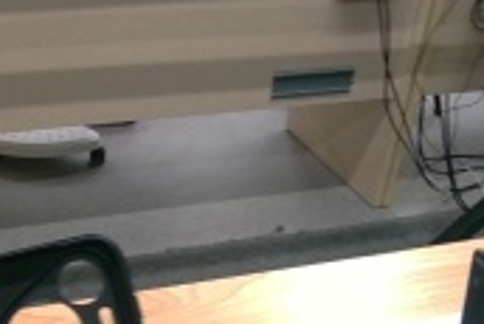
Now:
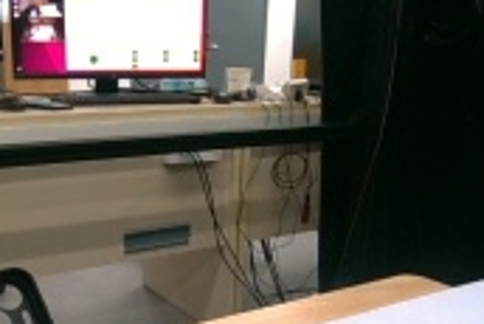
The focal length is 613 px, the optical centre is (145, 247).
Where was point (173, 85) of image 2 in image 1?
out of view
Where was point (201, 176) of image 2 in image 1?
[380, 9]
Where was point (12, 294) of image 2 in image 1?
[87, 277]
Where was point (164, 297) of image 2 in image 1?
[308, 146]
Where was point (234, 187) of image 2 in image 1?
[420, 26]
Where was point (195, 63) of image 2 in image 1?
out of view
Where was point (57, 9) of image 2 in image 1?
out of view
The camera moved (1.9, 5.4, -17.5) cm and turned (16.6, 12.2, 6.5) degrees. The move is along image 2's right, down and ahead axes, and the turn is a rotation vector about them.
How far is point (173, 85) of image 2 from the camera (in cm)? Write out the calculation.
In image 1: out of view, so can't triangulate
Depth ≈ 205.1 cm
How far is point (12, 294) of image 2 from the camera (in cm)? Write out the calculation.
In image 1: (87, 277)
Lens distortion: small
Corrected for the turn = (87, 277) rotated by (-16.6, -12.2, -6.5) degrees = (-43, 484)
Disparity in y = 484 - 294 = 190 px
Pixels from centre = 484 - 247 = 237 px
Depth = (focal length * move down - pixels from centre * move ahead) / disparity = (613 * 5.4 - 237 * (-17.5)) / 190 = (3310.2 - (-4147.5)) / 190 = 7457.7 / 190 = 39.3 cm
